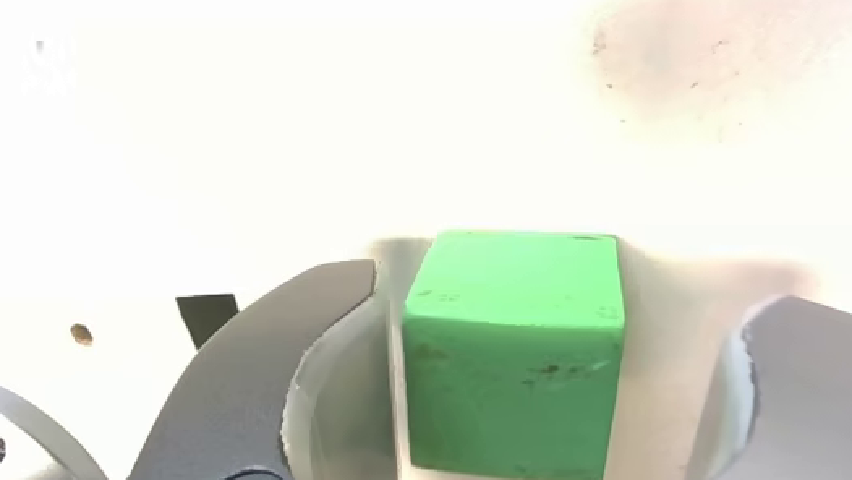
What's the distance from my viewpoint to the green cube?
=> Around 10.3 centimeters.
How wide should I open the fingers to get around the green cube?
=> Around 3.5 centimeters.
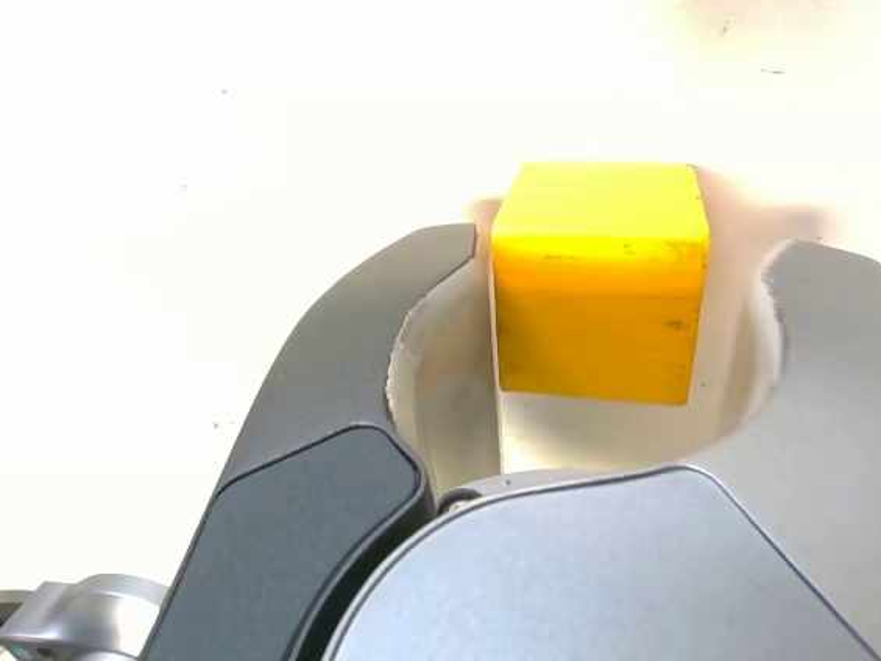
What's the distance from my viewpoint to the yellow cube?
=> Around 10.0 centimeters.
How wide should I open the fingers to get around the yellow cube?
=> Around 3.5 centimeters.
